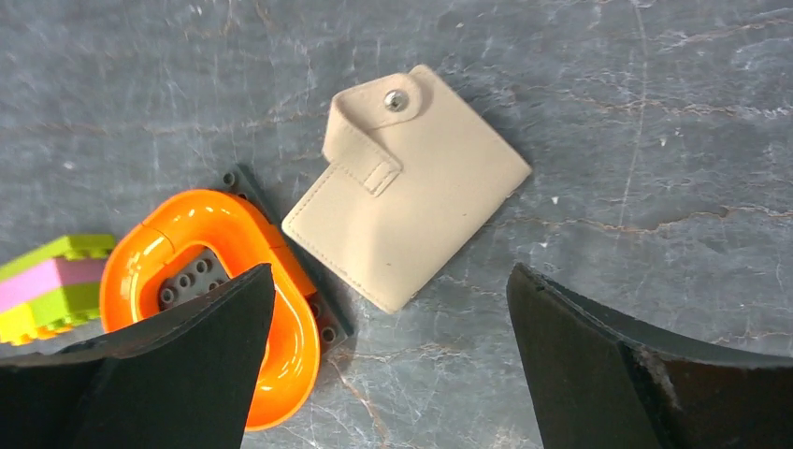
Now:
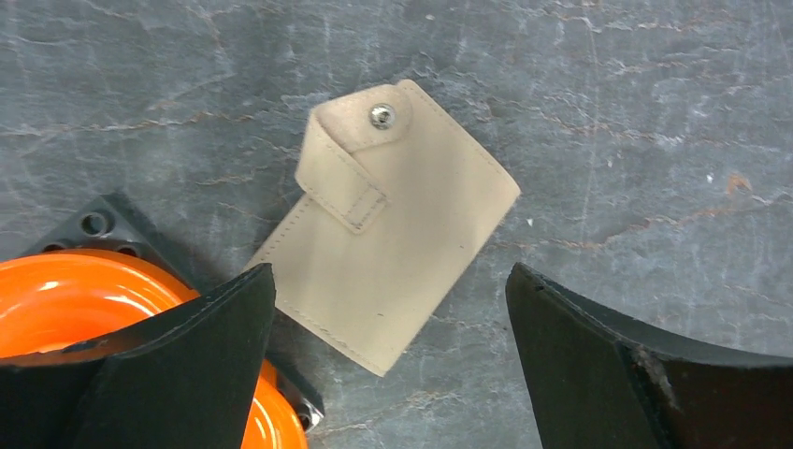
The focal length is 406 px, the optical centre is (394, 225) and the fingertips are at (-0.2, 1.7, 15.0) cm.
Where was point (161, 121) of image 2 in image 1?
[274, 119]
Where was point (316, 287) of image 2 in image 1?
[338, 236]
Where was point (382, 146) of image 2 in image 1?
[394, 125]
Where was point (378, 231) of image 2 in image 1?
[390, 196]
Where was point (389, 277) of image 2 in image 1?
[398, 234]
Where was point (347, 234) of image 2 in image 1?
[364, 197]
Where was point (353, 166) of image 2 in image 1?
[368, 142]
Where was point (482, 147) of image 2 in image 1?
[489, 125]
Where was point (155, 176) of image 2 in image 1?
[267, 154]
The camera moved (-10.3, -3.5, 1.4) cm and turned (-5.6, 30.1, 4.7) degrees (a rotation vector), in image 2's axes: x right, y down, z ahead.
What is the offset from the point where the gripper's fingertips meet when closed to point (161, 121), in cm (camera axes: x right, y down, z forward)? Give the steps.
Same point in image 1: (274, 119)
Lens distortion: small
Without the rotation = (274, 119) rotated by (5.6, -30.1, -4.7) degrees = (-64, 47)
Parallax in x = -64 − 161 = -225 px
Pixels from centre = -64 − 394 = -458 px
Depth = (focal length × move right − pixels from centre × move ahead) / parallax = (406 × (-10.3) − (-458) × 1.4) / (-225) = (-4181.8 − (-641.2)) / (-225) = -3540.6 / (-225) = 15.7 cm
Right of the camera = (x − centre x) × depth / focal length = (161 − 394) × 15.7 / 406 = -9.0 cm
Down from the camera = (y − centre y) × depth / focal length = (121 − 225) × 15.7 / 406 = -4.0 cm
From the fingertips = (right, down, depth) − fingertips = (-9.0, -4.0, 15.7) − (-0.2, 1.7, 15.0) = (-8.8, -5.7, 0.7) cm
Between the fingers? no
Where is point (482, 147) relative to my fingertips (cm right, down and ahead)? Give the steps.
Same point in image 1: (489, 125)
Lens distortion: small
Without the rotation = (489, 125) rotated by (5.6, -30.1, -4.7) degrees = (259, 79)
Parallax in x = 259 − 482 = -223 px
Pixels from centre = 259 − 394 = -135 px
Depth = (focal length × move right − pixels from centre × move ahead) / parallax = (406 × (-10.3) − (-135) × 1.4) / (-223) = (-4181.8 − (-189)) / (-223) = -3992.8 / (-223) = 17.9 cm
Right of the camera = (x − centre x) × depth / focal length = (482 − 394) × 17.9 / 406 = 3.9 cm
Down from the camera = (y − centre y) × depth / focal length = (147 − 225) × 17.9 / 406 = -3.4 cm
From the fingertips = (right, down, depth) − fingertips = (3.9, -3.4, 17.9) − (-0.2, 1.7, 15.0) = (4.1, -5.1, 2.9) cm
Between the fingers? no
